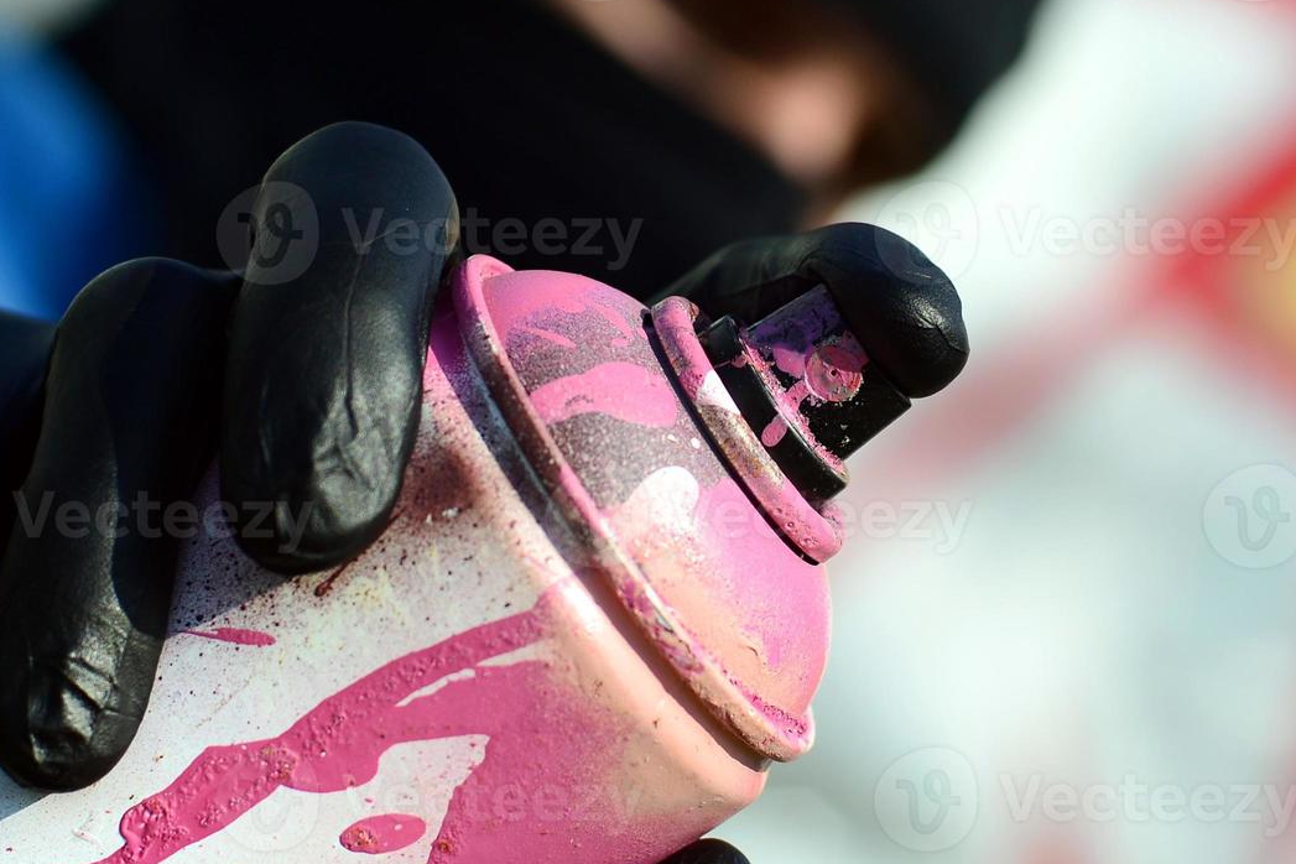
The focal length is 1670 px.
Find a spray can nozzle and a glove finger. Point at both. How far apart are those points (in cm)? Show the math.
Spray can nozzle: pixel (803, 389), depth ≈ 20.3 cm
Glove finger: pixel (104, 520), depth ≈ 18.7 cm
Offset in the image plane ≈ 8.0 cm
Depth offset = 20.3 − 18.7 = 1.6 cm
Total distance = √(offset in the image plane² + depth offset²) = √(8.0² + 1.6²) = 8.2 cm
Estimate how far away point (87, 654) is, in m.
0.181
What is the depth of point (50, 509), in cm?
19.0
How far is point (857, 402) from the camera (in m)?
0.205
